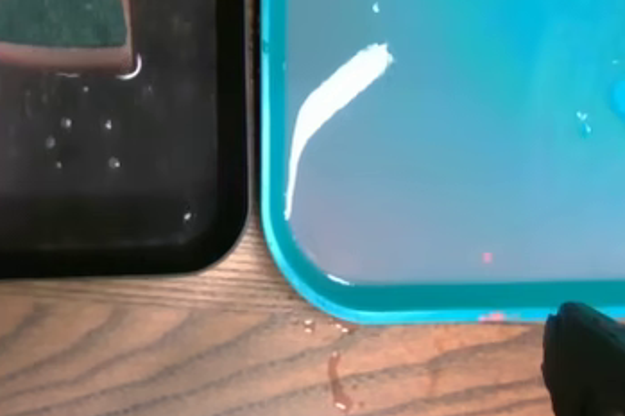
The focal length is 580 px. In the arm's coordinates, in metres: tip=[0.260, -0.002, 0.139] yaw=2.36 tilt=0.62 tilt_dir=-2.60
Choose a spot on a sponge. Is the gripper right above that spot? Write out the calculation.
Sponge: pixel (58, 24)
Spot straight below the gripper: (203, 255)
Error right in the image: about -0.056 m
Error up in the image: about 0.085 m
Image right, in the arm's axes = (cos(yaw), sin(yaw)) = (cos(2.36), sin(2.36)) = (-0.710, 0.704)
Image up, in the arm's axes = (-sin(yaw), cos(yaw)) = (-0.704, -0.710)
Move = error right * image right + error up * image up = -0.056 * (-0.710, 0.704) + 0.085 * (-0.704, -0.710) = (-0.020, -0.100) m
Goal = tip + move = (0.260, -0.002) + (-0.020, -0.100) = (0.240, -0.102) m
Distance to move = sqrt((-0.020)^2 + (-0.100)^2) = 0.102 m
Lined up (within 0.02 m)? 0.102 >= 0.02, so no
